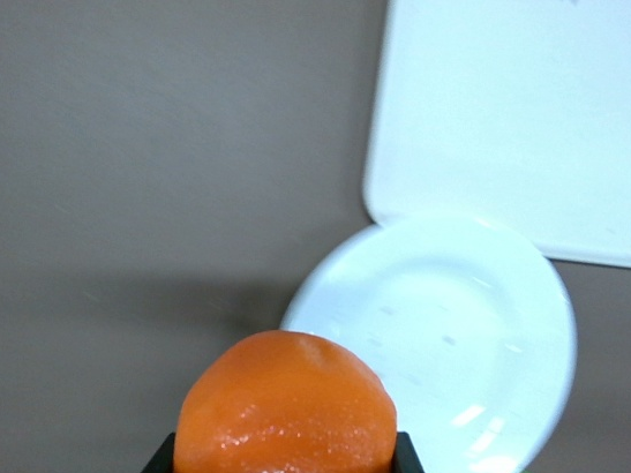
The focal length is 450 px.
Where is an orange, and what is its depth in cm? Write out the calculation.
Pixel: (287, 427)
Edges: (176, 440), (394, 443)
Size in the image = sqrt((394 - 176)^2 + (443 - 440)^2) = 218 px
True size: about 6.6 cm
Distance = focal length * true size / size in the image = 450 * 6.6 / 218 = 13.6 cm
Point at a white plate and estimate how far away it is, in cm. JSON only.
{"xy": [449, 305], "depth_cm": 33.5}
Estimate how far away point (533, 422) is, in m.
0.347
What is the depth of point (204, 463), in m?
0.126
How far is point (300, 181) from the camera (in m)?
0.295
